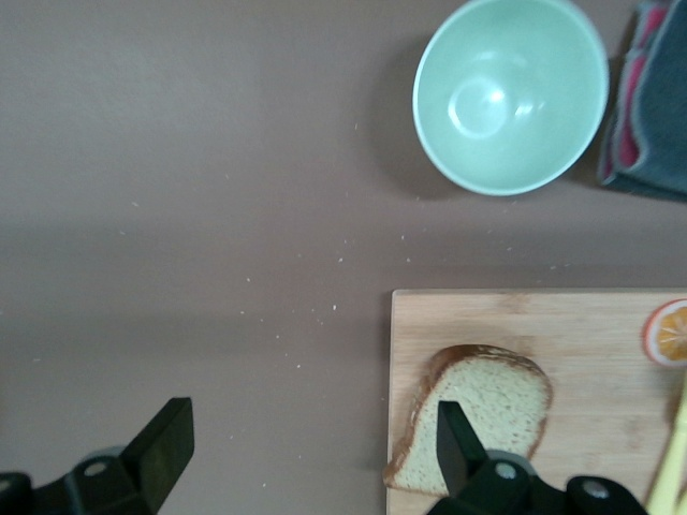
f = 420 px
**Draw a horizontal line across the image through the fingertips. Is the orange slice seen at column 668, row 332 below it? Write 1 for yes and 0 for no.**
0

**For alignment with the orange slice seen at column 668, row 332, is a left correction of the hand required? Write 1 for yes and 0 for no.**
0

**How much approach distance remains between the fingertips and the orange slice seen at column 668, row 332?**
~16.4 cm

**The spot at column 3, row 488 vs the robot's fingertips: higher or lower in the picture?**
lower

